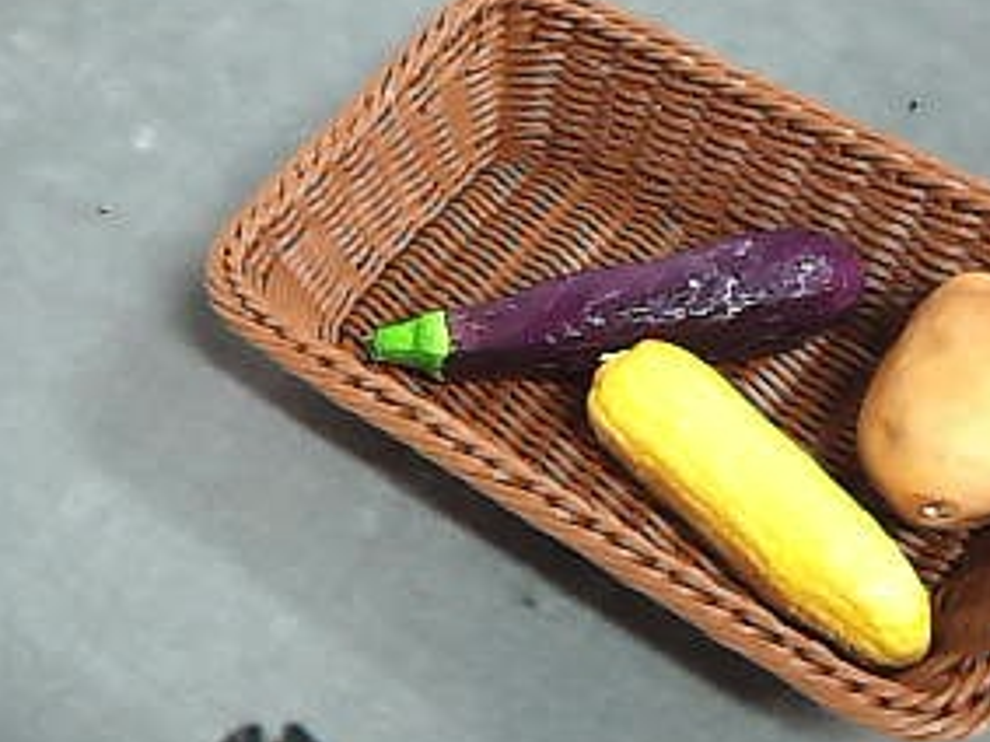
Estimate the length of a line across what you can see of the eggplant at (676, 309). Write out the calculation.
Physical span ≈ 15.4 cm
Endpoints: (422, 370), (862, 266)
Span in pixels = √((862 − 422)² + (370 − 266)²) = 452 px
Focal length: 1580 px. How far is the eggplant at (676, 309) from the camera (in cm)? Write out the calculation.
Depth = focal length × physical span / span in pixels = 1580 × 15.4 / 452 = 53.8 cm
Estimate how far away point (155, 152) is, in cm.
67.2
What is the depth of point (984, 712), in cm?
42.9
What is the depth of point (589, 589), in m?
0.541
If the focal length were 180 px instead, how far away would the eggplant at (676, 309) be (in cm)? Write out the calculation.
Depth = focal length × physical span / span in pixels = 180 × 15.4 / 452 = 6.1 cm
